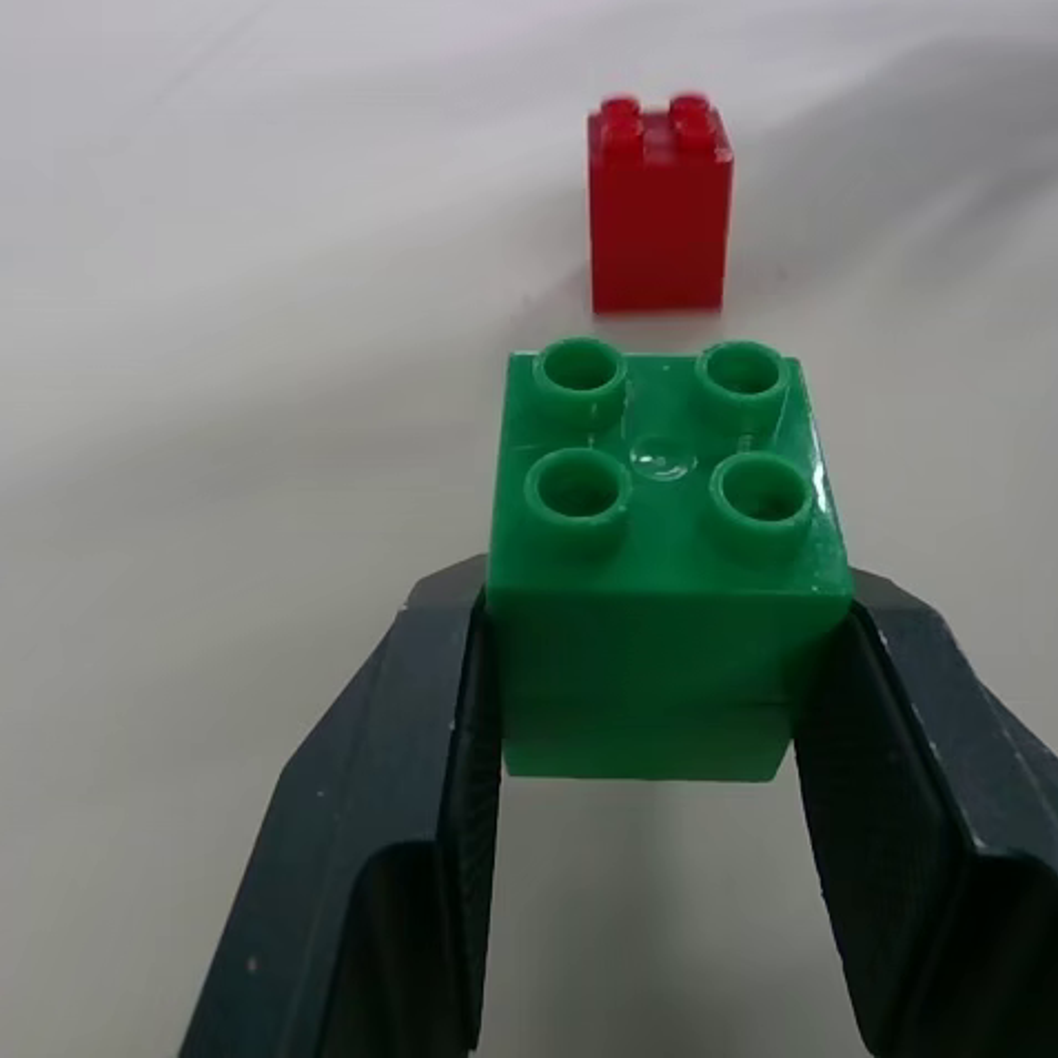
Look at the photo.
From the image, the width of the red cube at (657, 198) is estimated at three centimetres.
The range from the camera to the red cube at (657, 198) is twenty-one centimetres.
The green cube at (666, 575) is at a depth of eight centimetres.
